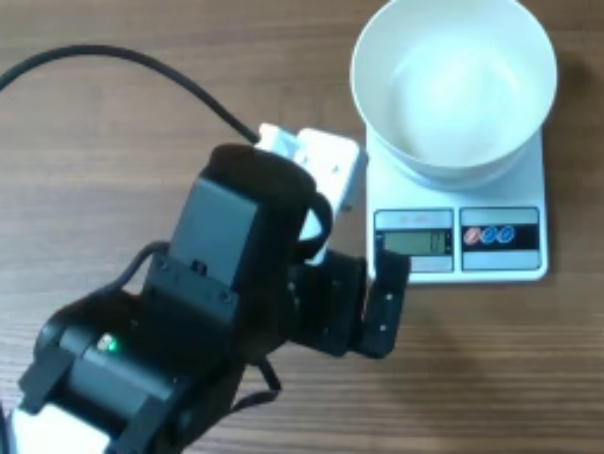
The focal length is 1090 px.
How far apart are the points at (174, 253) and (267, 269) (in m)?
0.048
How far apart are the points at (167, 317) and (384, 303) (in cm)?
15.8
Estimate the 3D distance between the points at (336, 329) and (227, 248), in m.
0.147
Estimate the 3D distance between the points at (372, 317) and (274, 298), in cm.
8.6
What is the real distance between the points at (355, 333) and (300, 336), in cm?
3.4
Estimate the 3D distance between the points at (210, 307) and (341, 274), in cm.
12.5
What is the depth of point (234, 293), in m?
0.530
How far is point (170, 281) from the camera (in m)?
0.539
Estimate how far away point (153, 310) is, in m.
0.546
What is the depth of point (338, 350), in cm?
66.0
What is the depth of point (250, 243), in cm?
53.1
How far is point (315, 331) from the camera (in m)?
0.662
